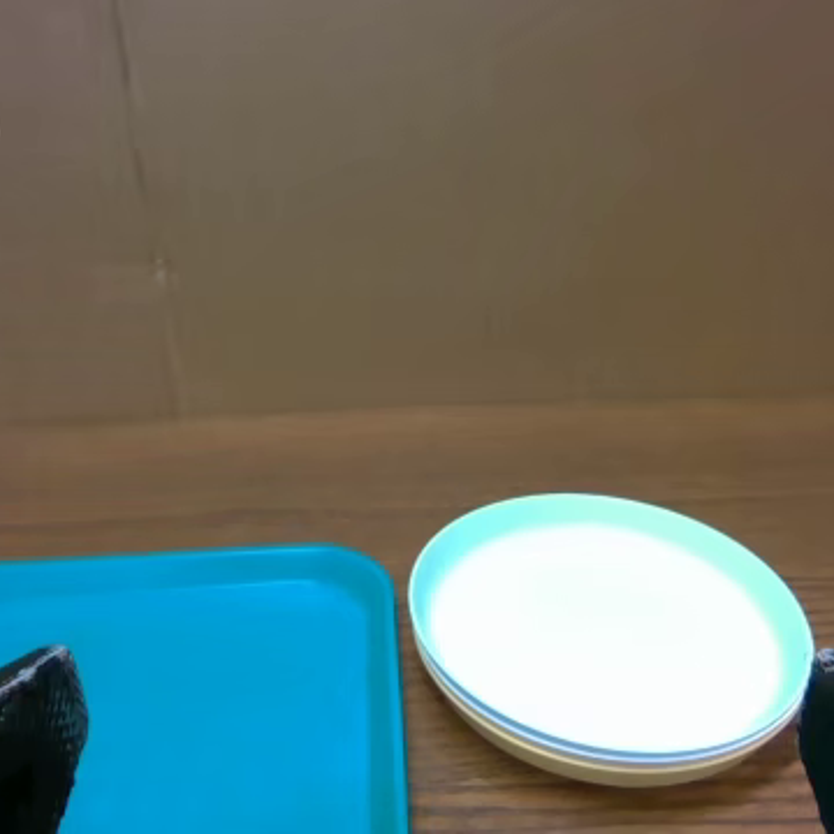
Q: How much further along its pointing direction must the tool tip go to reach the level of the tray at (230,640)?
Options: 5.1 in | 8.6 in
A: 8.6 in
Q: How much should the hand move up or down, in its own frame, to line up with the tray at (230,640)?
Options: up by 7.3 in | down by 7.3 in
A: down by 7.3 in
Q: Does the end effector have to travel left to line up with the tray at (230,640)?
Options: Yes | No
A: Yes
